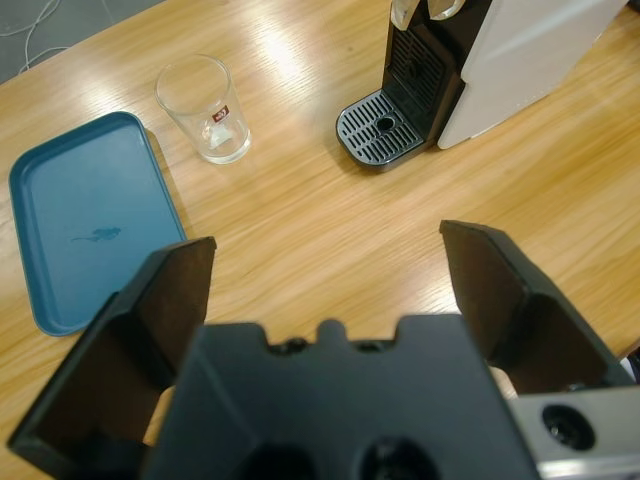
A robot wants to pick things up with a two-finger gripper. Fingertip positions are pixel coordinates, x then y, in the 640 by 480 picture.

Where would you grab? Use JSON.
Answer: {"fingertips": [[11, 219], [35, 202]]}

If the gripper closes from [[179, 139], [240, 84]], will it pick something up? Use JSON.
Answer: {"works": true}

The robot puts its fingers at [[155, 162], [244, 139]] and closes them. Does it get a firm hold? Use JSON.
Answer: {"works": false, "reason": "slips"}

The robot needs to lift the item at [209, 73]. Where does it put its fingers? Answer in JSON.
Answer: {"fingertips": [[163, 124], [242, 85]]}

